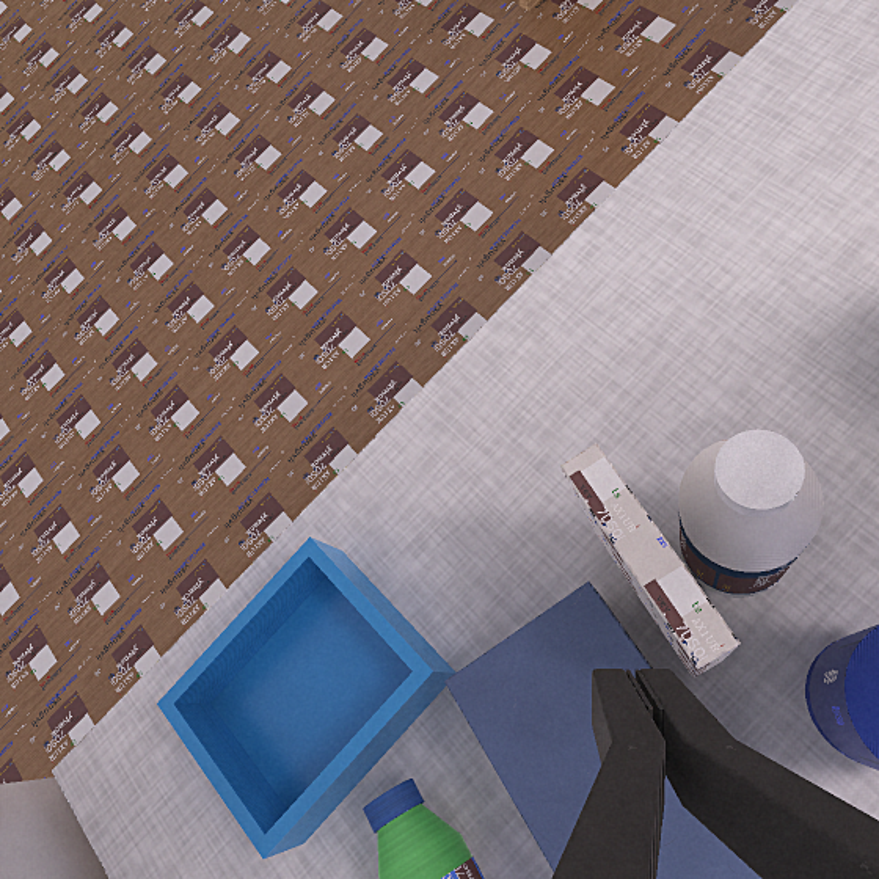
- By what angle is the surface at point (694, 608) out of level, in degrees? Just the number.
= 0
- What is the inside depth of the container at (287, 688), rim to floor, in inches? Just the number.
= 1.5
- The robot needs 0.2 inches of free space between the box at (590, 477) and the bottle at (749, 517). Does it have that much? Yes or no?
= yes
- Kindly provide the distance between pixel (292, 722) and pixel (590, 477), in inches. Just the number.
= 10.1
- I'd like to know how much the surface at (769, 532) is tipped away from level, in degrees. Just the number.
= 64
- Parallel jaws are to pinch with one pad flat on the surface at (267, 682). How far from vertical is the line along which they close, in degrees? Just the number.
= 0
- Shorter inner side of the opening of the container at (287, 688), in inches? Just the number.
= 3.6
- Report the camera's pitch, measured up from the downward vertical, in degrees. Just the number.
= 25
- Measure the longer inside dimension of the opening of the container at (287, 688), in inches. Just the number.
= 4.5
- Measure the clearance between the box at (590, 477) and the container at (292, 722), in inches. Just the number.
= 4.4
